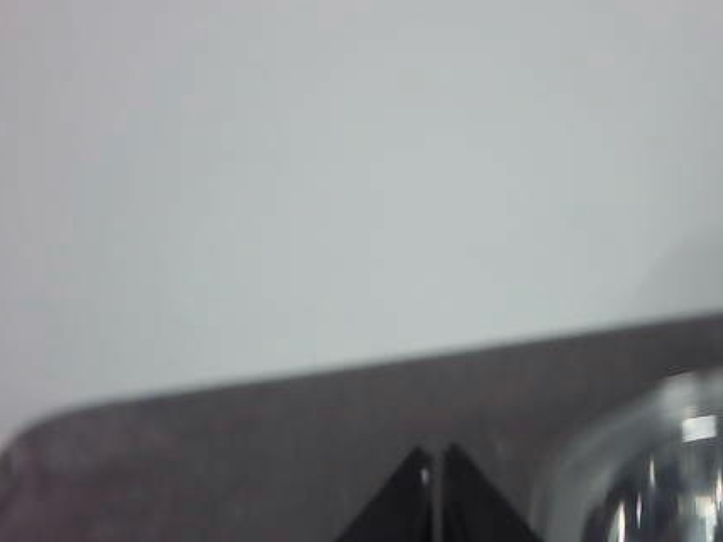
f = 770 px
How far does the camera sit from the spot at (505, 134)?
Answer: About 73.1 cm from the camera.
How far from the spot at (339, 359) is the spot at (93, 314)?
Answer: Looks like 24.2 cm.
Order the spot at (410, 249) and the spot at (547, 444) by distance to the camera: which is closest?
Answer: The spot at (547, 444) is closest.
How far is the spot at (356, 378) from where the picture was taken?
Answer: It's roughly 78.0 cm from the lens.
In this picture, how far from the camera is the spot at (93, 314)?
Answer: Depth: 78.6 cm.
What is the distance between the camera and the spot at (339, 359)?
Answer: 80.7 cm.
What's the range from the camera to the spot at (420, 305)?
Answer: Looks like 78.8 cm.
